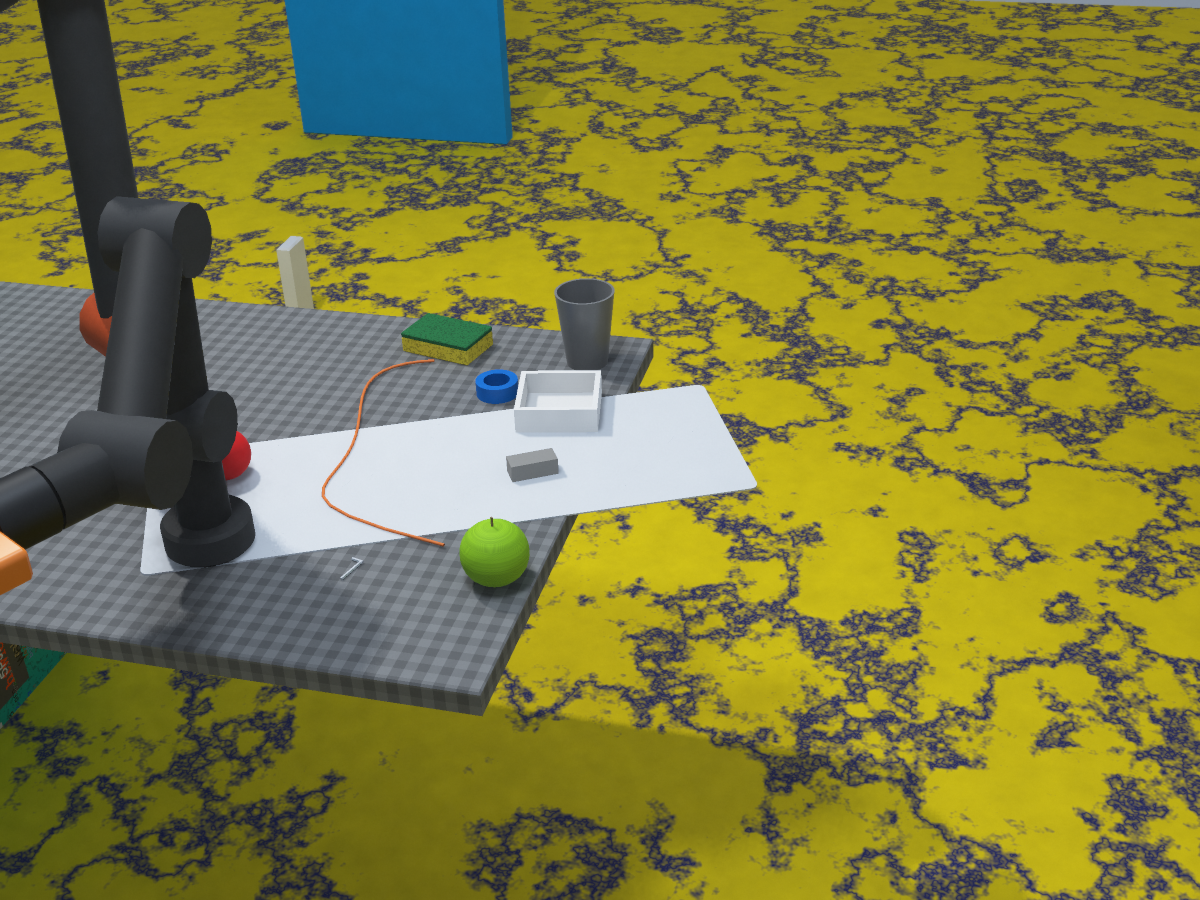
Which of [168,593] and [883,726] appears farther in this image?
[883,726]

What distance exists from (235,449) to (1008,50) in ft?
13.397

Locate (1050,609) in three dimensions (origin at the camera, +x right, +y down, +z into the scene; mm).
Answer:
(740, 262, 2410)

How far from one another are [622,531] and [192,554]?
125.5 centimetres

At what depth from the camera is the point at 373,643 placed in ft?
4.508

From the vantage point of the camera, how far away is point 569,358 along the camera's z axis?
1.813 meters

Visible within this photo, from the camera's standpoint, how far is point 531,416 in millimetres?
1677

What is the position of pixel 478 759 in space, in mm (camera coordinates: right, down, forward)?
(-179, 455, 2157)

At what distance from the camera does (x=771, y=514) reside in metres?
2.672

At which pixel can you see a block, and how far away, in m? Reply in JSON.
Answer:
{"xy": [532, 465], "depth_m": 1.596}

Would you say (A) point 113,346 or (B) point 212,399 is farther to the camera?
(B) point 212,399

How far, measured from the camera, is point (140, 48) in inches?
211.84

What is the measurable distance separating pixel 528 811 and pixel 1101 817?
792 millimetres

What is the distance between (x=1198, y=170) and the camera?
4.019 metres

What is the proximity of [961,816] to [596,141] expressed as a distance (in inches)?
110.04

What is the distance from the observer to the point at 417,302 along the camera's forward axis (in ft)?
11.412

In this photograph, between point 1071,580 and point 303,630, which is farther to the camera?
point 1071,580

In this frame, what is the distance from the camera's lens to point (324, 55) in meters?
4.373
